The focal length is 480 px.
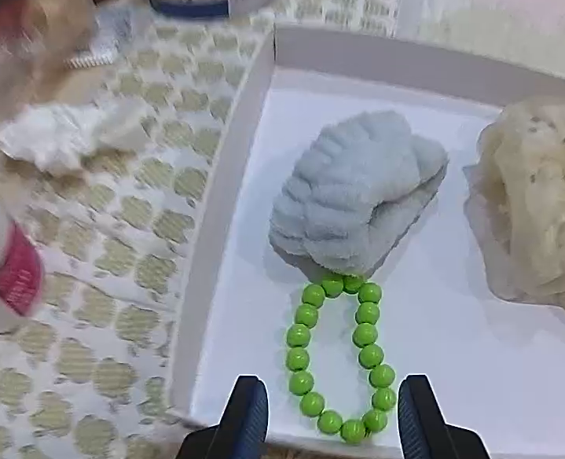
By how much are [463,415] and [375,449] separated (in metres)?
0.04

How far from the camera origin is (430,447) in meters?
0.09

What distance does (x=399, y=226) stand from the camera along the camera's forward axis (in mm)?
206

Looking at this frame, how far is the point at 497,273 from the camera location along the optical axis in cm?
21.3

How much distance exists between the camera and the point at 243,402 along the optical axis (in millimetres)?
107

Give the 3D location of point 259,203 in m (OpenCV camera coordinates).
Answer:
(-0.011, -0.013, 0.233)

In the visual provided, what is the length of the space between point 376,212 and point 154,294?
10.4cm

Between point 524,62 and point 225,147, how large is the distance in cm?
22.5

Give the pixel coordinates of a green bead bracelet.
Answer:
(339,360)

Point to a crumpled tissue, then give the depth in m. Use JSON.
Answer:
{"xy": [60, 132], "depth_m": 0.225}

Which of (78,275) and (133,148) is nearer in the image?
(78,275)

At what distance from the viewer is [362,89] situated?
0.27 m

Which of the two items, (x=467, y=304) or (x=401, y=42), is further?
(x=401, y=42)

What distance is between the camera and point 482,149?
21.3 centimetres

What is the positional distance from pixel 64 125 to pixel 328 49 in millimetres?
150

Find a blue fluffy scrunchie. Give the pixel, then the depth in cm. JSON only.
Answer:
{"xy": [358, 203], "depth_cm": 17.9}

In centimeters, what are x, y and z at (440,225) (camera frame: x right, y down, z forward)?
(7.6, -0.2, 22.6)

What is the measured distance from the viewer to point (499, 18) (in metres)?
0.32

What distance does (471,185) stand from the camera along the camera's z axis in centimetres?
23.8

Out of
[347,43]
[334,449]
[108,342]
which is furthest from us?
[347,43]
